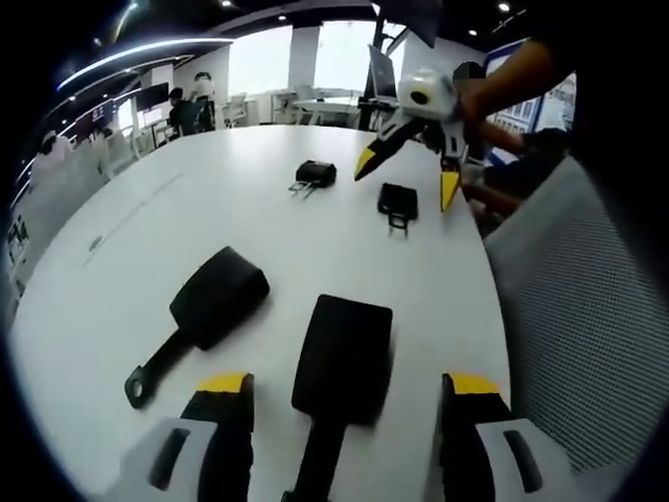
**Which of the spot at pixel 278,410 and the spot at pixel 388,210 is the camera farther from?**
Farther: the spot at pixel 388,210

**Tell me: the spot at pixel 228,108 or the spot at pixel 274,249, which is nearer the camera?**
The nearer one is the spot at pixel 274,249.

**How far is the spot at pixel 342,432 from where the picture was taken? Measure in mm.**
It's about 96 mm away.

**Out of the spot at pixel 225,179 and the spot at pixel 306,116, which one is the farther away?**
The spot at pixel 306,116, it's more distant.

